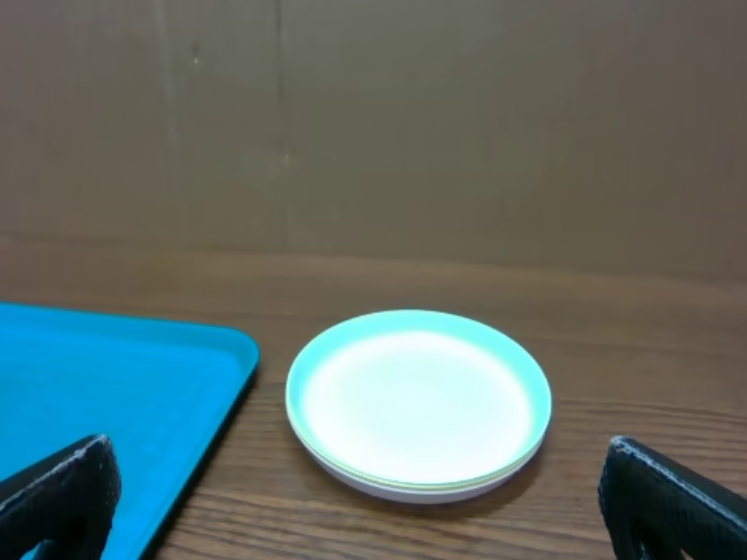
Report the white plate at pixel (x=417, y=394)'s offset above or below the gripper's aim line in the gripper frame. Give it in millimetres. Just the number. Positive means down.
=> 169
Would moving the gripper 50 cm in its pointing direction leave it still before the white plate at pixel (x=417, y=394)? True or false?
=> false
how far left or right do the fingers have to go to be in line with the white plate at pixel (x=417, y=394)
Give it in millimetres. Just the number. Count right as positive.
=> 45
